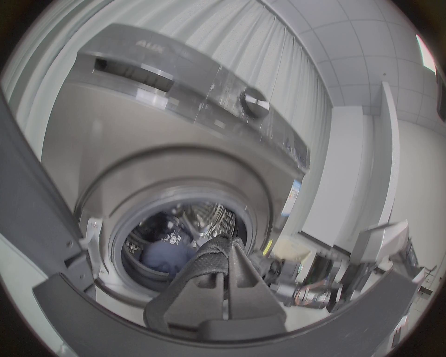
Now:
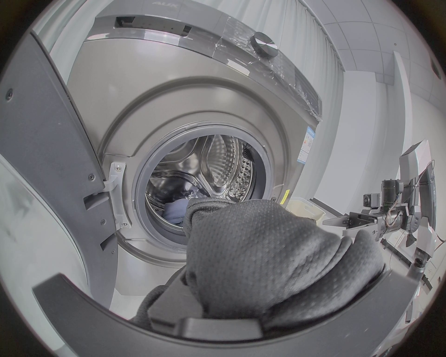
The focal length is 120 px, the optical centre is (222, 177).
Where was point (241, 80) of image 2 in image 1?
[227, 146]
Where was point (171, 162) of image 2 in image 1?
hidden
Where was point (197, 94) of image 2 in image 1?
[178, 159]
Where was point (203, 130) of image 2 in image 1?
[183, 198]
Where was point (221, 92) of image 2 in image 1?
[205, 158]
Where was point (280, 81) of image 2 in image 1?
[268, 142]
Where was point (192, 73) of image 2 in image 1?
[174, 139]
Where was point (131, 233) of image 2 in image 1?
[108, 279]
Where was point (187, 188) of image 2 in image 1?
[169, 226]
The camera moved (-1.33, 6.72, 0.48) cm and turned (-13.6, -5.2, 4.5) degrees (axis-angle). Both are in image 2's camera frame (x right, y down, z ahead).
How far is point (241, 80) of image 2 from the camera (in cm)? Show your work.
Same point in image 1: (227, 146)
Lens distortion: too large to triangulate
Depth ~ 16.7 cm
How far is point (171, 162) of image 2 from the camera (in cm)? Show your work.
Same point in image 1: hidden, so can't triangulate
Depth ~ 44.9 cm
